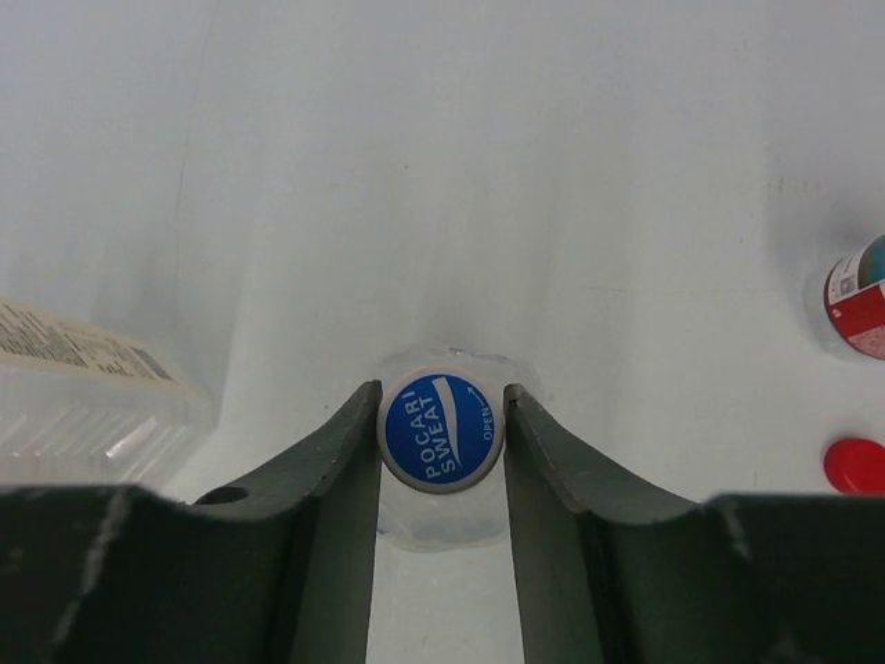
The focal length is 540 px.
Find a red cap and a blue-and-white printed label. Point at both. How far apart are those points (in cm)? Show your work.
Red cap: at (852, 459), depth ≈ 28.7 cm
Blue-and-white printed label: at (440, 432), depth ≈ 12.1 cm
Difference in the image plane ≈ 22.4 cm
Depth difference = 28.7 - 12.1 = 16.6 cm
Total distance = √(difference in the image plane² + depth difference²) = √(22.4² + 16.6²) = 27.9 cm
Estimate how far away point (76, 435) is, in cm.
22.6
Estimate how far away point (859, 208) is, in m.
0.325
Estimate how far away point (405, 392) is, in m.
0.124
